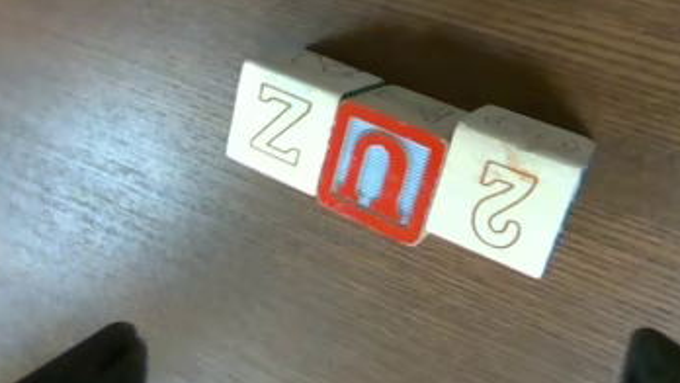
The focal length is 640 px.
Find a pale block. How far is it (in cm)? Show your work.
Location: (516, 161)
Edges: (445, 161), (567, 210)
Size in pixels = √((567 - 445)² + (210 - 161)²) = 131 px
Real size ≈ 3.0 cm
Distance from the camera = focal length × real size / size in pixels = 640 × 3.0 / 131 = 14.7 cm
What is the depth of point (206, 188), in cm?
22.3
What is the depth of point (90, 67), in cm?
23.5
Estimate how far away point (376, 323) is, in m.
0.205
